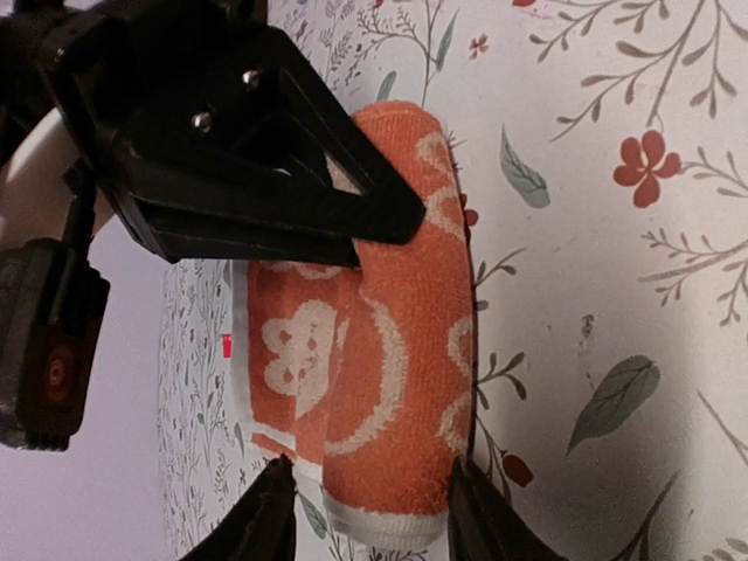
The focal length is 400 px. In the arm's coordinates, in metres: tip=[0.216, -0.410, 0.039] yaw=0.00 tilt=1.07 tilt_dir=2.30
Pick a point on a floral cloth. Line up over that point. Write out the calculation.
Floral cloth: pixel (593, 116)
Going straight down, the gripper lands at: (372, 476)
Offset right in the picture ≈ 0.060 m
Offset up in the picture ≈ 0.091 m
Picture right, in the arm's axes = (cos(yaw), sin(yaw)) = (cos(0.00), sin(0.00)) = (1.000, 0.000)
Picture up, in the arm's axes = (-sin(yaw), cos(yaw)) = (0.000, 1.000)
Move = offset right × picture right + offset up × picture up = 0.060 × (1.000, 0.000) + 0.091 × (0.000, 1.000) = (0.060, 0.091) m
Target = tip + move = (0.216, -0.410) + (0.060, 0.091) = (0.276, -0.319) m
Length of the move = √(0.060² + 0.091²) = 0.109 m
Lined up to begin with (within 0.02 m)? 0.109 ≥ 0.02, so no
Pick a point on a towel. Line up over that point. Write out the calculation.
Towel: pixel (354, 359)
Going straight down, the gripper lands at: (372, 476)
Offset right in the picture ≈ -0.004 m
Offset up in the picture ≈ 0.031 m
Picture right, in the arm's axes = (cos(yaw), sin(yaw)) = (cos(0.00), sin(0.00)) = (1.000, 0.000)
Picture up, in the arm's axes = (-sin(yaw), cos(yaw)) = (0.000, 1.000)
Move = offset right × picture right + offset up × picture up = -0.004 × (1.000, 0.000) + 0.031 × (0.000, 1.000) = (-0.004, 0.031) m
Target = tip + move = (0.216, -0.410) + (-0.004, 0.031) = (0.212, -0.379) m
Length of the move = √((-0.004)² + 0.031²) = 0.031 m
Lined up to begin with (within 0.02 m)? 0.031 ≥ 0.02, so no
